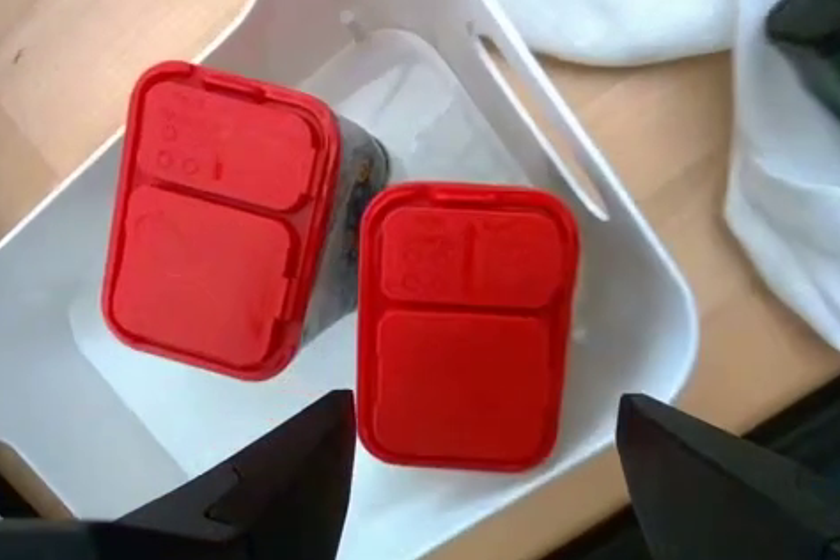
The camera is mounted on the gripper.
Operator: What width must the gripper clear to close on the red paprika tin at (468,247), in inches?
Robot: Best guess: 1.8 inches.
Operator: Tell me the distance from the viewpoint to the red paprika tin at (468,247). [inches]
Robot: The depth is 4.9 inches.
